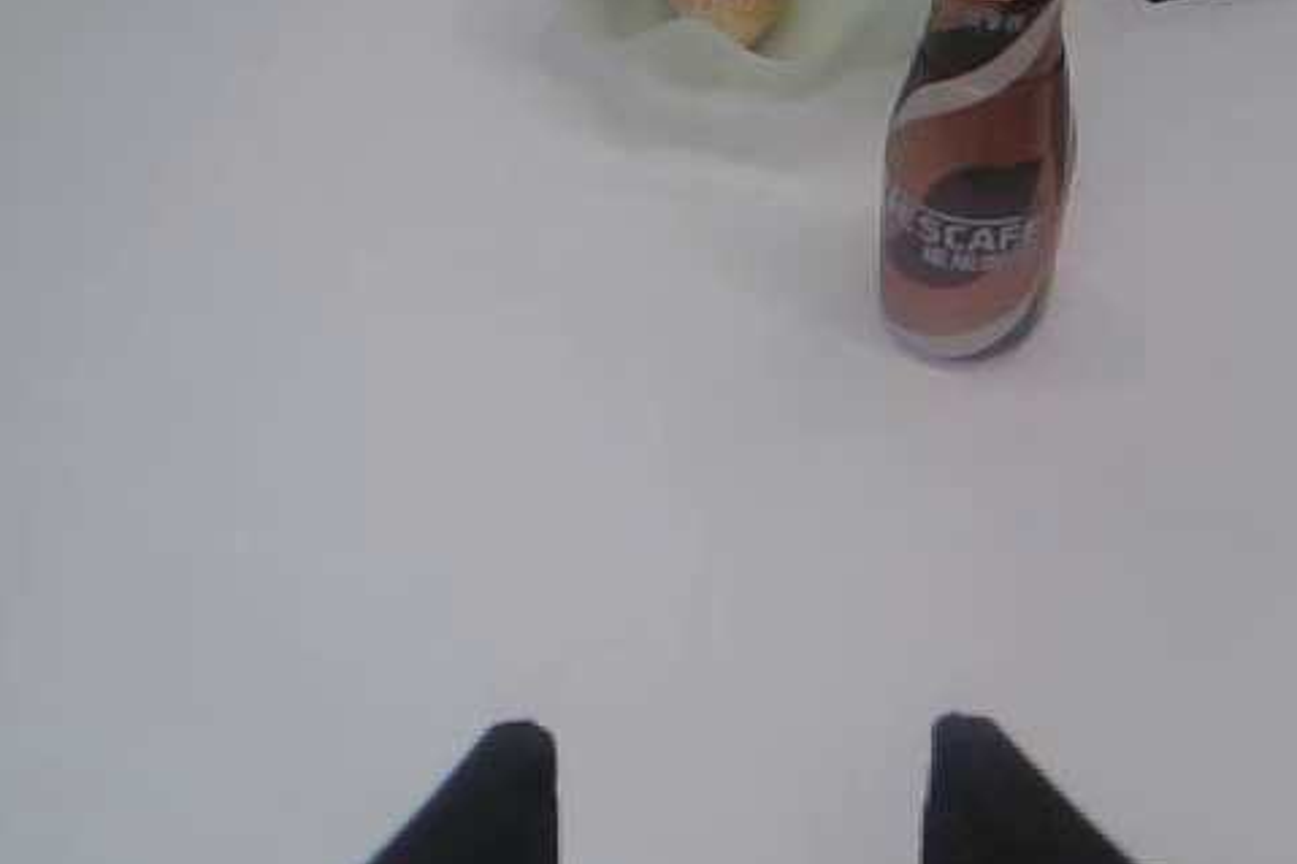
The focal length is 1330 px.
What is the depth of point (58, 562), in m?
0.428
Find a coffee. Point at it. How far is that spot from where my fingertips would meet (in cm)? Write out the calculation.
Where the fingertips would meet: pixel (737, 815), depth ~ 12.0 cm
Coffee: pixel (981, 158), depth ~ 38.1 cm
Forward = object depth - fingertip depth = 38.1 - 12.0 = 26.1 cm
Right of the fingertips ~ 7.5 cm
Down from the fingertips ~ -11.9 cm
Straight-line distance = sqrt(forward**2 + right**2 + down**2) = sqrt(26.1**2 + 7.5**2 + (-11.9)**2) = 29.6 cm
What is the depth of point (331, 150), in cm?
54.0
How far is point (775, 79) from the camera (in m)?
0.510
